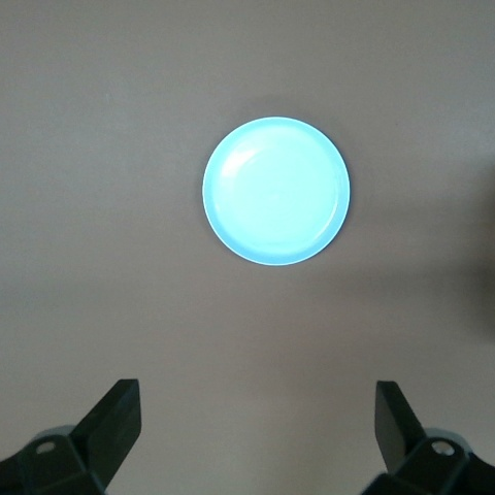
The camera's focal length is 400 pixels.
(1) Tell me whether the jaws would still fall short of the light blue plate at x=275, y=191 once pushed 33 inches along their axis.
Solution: No.
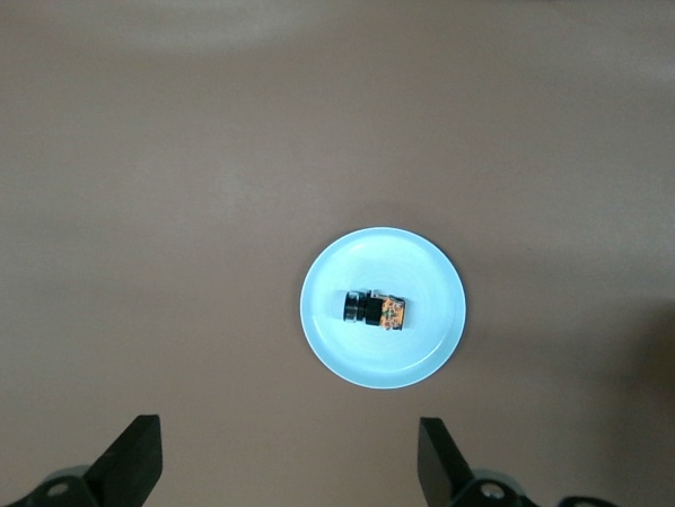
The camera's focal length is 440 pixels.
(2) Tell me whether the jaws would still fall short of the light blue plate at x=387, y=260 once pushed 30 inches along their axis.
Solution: No.
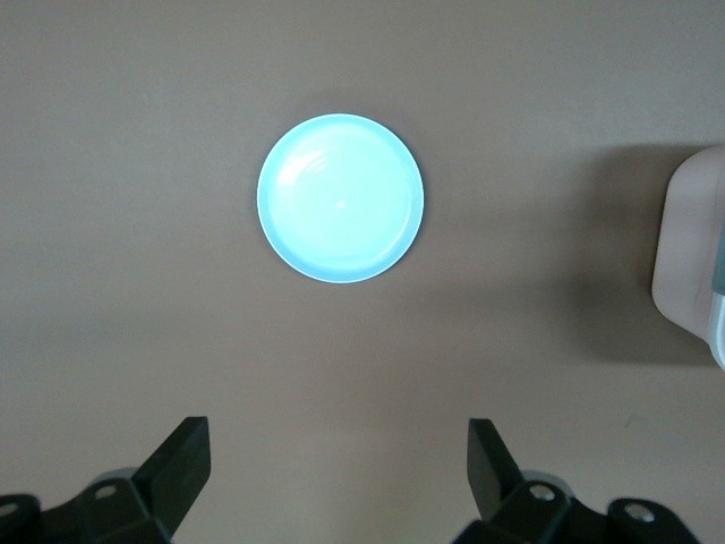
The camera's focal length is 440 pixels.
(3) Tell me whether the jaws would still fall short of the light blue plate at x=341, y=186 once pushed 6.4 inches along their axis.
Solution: Yes.
